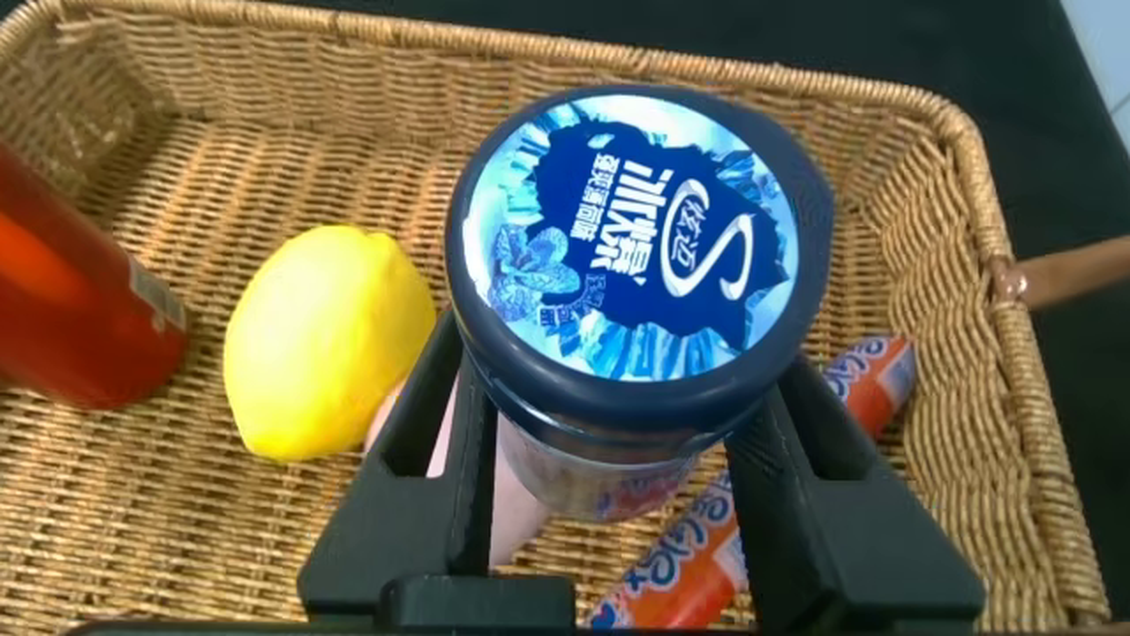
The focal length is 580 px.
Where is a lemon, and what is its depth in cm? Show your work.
Location: (331, 324)
Edge pixels: (249, 448), (388, 237)
Apparent size = √((388 − 249)² + (448 − 237)²) = 253 px
Physical size ≈ 8.4 cm
Depth = focal length × physical size ÷ apparent size = 580 × 8.4 ÷ 253 = 19.3 cm
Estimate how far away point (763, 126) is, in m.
0.071
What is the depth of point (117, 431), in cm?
22.2
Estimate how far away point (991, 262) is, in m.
0.201
